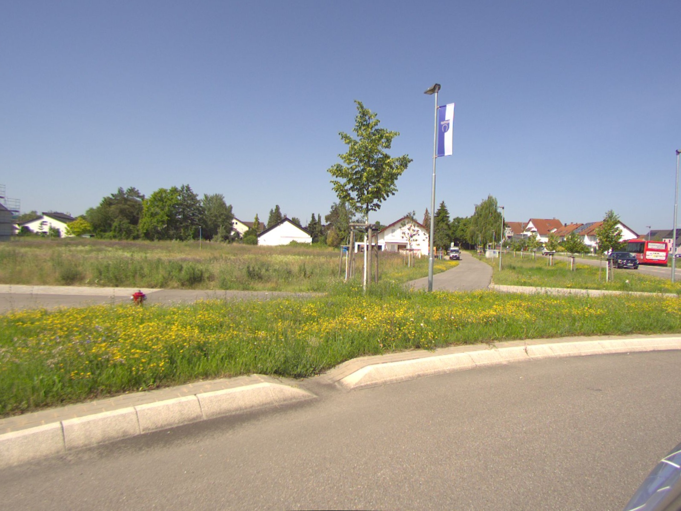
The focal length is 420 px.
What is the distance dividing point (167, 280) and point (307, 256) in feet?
123

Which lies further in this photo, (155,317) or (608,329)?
(608,329)

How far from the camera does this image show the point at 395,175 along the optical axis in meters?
9.18

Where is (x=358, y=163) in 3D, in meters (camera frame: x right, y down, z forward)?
(0.39, -2.00, 9.48)

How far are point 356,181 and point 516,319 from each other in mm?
4694

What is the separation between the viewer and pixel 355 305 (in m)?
7.68

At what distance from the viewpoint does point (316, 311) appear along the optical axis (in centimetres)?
730

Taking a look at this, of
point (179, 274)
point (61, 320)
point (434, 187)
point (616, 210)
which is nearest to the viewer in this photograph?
point (61, 320)

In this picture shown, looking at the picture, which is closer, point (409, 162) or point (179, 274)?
point (409, 162)

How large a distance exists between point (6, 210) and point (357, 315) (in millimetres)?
83883

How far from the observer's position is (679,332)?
7.45 m

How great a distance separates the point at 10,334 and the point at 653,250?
63215 millimetres

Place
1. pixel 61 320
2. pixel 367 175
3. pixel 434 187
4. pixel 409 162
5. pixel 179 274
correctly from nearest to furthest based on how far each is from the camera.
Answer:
1. pixel 61 320
2. pixel 367 175
3. pixel 409 162
4. pixel 434 187
5. pixel 179 274

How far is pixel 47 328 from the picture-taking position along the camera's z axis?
16.5 ft

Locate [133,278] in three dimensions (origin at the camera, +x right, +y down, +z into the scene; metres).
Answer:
(-8.75, 0.92, 17.72)

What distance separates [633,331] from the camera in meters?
7.28

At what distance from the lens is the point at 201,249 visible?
68.5m

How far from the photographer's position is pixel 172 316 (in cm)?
577

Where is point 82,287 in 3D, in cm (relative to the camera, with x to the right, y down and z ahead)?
(-1056, 125, 1717)

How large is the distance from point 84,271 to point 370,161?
589 inches

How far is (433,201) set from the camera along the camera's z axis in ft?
42.2

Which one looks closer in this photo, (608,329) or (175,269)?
(608,329)

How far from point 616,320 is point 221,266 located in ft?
66.2
